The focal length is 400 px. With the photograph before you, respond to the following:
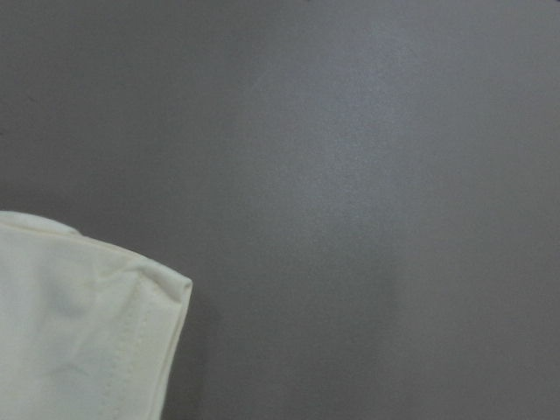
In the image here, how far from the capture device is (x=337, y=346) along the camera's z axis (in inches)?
7.61

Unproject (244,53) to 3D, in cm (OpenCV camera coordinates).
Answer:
(-2.0, -8.4, 22.0)

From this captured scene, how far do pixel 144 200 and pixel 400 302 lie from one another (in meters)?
0.135

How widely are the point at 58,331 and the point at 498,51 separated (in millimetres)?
286

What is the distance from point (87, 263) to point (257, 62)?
0.438ft

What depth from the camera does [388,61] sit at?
0.237 metres

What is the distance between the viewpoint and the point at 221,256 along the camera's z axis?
19.3 cm

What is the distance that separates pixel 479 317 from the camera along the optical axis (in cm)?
21.1

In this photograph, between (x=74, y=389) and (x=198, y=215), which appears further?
(x=198, y=215)

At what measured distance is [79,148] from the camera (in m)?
0.192

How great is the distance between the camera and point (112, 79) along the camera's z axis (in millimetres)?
202

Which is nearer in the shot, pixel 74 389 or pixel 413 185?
pixel 74 389

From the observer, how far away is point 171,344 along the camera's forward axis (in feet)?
0.553

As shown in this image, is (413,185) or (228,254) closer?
(228,254)

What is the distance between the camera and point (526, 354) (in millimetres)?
211

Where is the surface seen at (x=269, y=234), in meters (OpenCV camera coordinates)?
(-0.006, 0.013, 0.199)

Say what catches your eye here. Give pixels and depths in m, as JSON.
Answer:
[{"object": "clothes", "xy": [79, 340], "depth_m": 0.162}]

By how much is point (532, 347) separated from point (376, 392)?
0.298 feet
